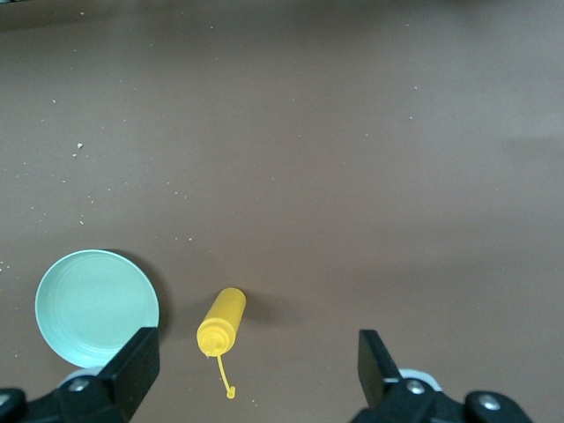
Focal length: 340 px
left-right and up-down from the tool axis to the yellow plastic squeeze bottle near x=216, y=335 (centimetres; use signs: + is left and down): (+7, +12)
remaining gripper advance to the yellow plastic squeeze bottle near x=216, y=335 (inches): 9
